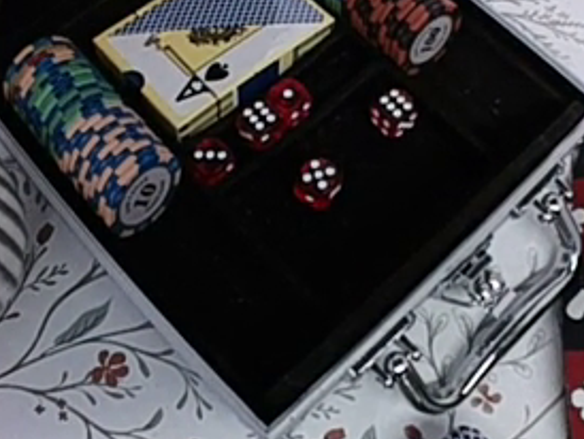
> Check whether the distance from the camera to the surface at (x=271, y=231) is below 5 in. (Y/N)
N.
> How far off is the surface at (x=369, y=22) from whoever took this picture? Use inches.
12.4 in.
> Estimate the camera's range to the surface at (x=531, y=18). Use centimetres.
35.5 cm.
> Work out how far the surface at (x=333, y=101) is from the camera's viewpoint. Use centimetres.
31.7 cm.
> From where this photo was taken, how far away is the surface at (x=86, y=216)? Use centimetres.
29.1 cm.
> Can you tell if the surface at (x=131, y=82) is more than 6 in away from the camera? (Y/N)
Y.
